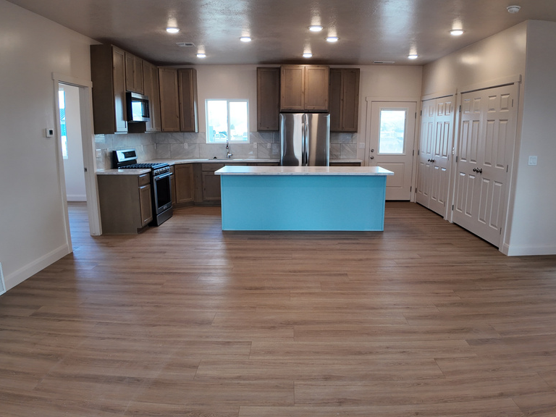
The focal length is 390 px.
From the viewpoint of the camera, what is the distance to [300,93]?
714 centimetres

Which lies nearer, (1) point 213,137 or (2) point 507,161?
(2) point 507,161

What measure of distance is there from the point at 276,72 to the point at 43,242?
4876 millimetres

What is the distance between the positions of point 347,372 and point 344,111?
590cm

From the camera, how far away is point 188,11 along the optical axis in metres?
4.04

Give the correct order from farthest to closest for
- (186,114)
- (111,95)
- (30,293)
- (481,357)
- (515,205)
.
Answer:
1. (186,114)
2. (111,95)
3. (515,205)
4. (30,293)
5. (481,357)

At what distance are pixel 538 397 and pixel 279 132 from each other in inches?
237

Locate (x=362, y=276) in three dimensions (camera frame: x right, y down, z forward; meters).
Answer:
(0.87, 0.69, 3.98)

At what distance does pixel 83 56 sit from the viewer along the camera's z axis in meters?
5.07

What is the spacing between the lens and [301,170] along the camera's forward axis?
5532 millimetres

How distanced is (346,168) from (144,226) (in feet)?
10.3

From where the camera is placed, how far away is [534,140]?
14.3ft

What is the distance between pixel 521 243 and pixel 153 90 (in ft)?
20.2

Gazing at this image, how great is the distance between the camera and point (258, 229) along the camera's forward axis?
18.7ft

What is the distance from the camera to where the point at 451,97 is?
6156 millimetres

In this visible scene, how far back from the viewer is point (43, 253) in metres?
4.31

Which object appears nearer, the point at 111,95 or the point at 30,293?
the point at 30,293

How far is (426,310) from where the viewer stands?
324 centimetres

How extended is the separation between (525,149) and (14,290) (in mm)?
5509

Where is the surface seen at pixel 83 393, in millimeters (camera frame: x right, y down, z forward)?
(-1106, 1054, 2251)

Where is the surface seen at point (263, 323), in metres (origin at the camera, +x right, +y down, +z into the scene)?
(-0.11, 0.89, 3.03)

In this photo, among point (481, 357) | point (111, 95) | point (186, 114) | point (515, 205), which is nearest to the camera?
point (481, 357)

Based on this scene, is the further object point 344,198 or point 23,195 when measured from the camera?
point 344,198
